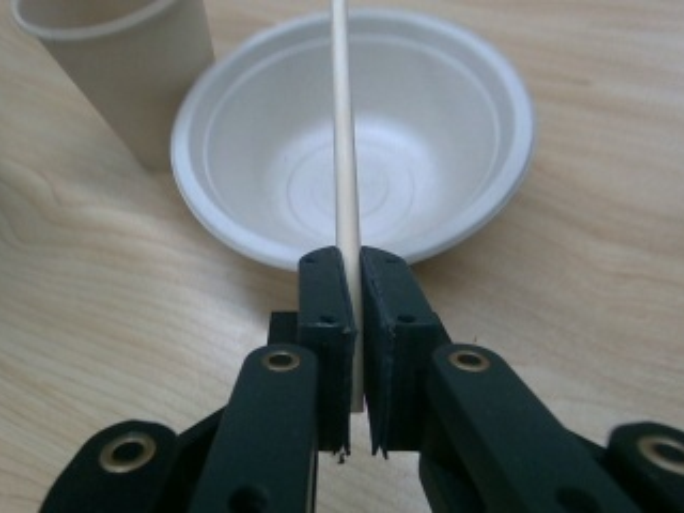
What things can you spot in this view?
A white bowl, a pale cup, a thin light-coloured stick, a black gripper and a wood-grain surface.
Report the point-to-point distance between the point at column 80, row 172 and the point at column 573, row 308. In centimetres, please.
Roughly 24.2 centimeters
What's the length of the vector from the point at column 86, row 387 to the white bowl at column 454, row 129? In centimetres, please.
Roughly 18.7 centimeters
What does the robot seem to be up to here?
Holding a stick over a bowl, perhaps to stir.
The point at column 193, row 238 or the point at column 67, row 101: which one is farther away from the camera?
The point at column 67, row 101
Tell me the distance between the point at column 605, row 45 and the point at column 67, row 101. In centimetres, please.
Roughly 30.5 centimeters
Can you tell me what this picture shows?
A black robotic gripper holds a thin, pale stick over a white bowl on a light wood-grain surface, with a paper-like cup standing nearby.
